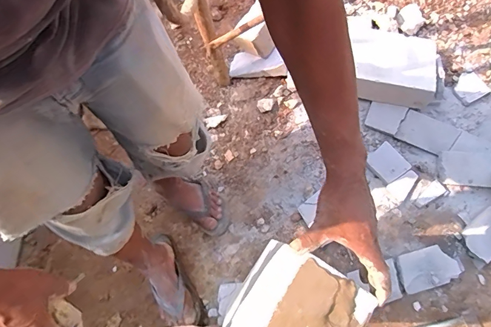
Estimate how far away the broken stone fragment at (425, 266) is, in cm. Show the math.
Opposite edges: (401, 281), (458, 264)
True size ≈ 16.5 cm
Apparent size = √((458 − 401)² + (281 − 264)²) = 59 px
Focal length ≈ 360 px
Depth = focal length × true size ÷ apparent size = 360 × 16.5 ÷ 59 = 100.7 cm
